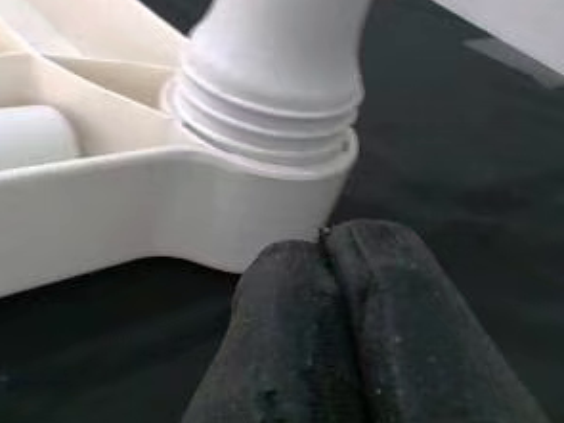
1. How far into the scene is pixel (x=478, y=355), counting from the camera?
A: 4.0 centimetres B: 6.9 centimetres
B
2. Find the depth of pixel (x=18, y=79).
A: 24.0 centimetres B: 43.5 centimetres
A
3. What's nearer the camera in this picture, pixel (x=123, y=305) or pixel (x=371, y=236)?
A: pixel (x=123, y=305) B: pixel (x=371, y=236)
B
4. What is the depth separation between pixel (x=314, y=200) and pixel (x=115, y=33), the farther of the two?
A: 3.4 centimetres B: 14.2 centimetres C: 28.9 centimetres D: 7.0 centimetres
D
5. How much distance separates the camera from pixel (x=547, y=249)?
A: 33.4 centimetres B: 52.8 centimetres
A
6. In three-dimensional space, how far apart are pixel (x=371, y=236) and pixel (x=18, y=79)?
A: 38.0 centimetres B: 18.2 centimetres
B
